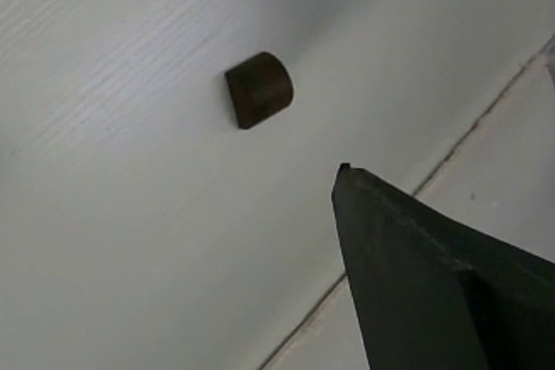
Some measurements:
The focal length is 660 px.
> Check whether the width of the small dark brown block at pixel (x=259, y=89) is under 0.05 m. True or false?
true
